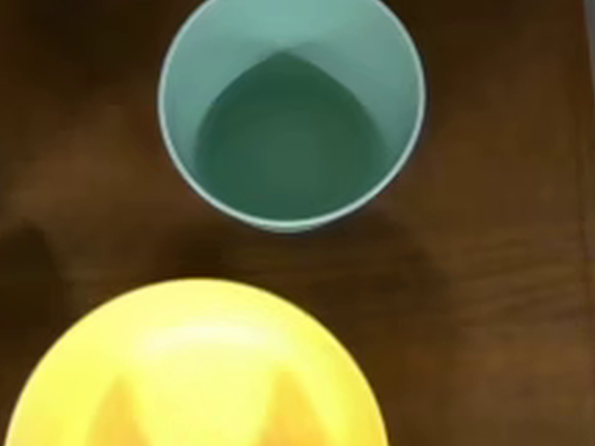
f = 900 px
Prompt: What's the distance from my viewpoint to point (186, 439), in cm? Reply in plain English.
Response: The distance from the camera to point (186, 439) is 32.4 centimetres.

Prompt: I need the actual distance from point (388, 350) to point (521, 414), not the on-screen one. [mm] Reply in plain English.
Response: Point (388, 350) and point (521, 414) are 54 millimetres apart.

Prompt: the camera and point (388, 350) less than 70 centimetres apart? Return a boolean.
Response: True

